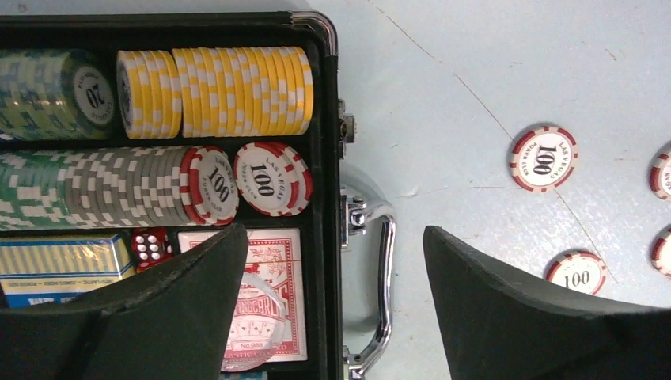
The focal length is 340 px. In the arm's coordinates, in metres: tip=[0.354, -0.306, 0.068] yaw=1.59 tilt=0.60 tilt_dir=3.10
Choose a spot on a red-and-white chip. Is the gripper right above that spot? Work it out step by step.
Red-and-white chip: pixel (544, 154)
Going straight down, the gripper lands at: (331, 214)
Gap right in the picture ≈ 0.126 m
Gap up in the picture ≈ 0.023 m
Picture right, in the arm's axes = (cos(yaw), sin(yaw)) = (cos(1.59), sin(1.59)) = (-0.019, 1.000)
Picture up, in the arm's axes = (-sin(yaw), cos(yaw)) = (-1.000, -0.019)
Move = gap right × picture right + gap up × picture up = 0.126 × (-0.019, 1.000) + 0.023 × (-1.000, -0.019) = (-0.025, 0.126) m
Goal = tip + move = (0.354, -0.306) + (-0.025, 0.126) = (0.329, -0.180) m
Distance to move = √((-0.025)² + 0.126²) = 0.128 m
Lined up (within 0.02 m)? 0.128 ≥ 0.02, so no
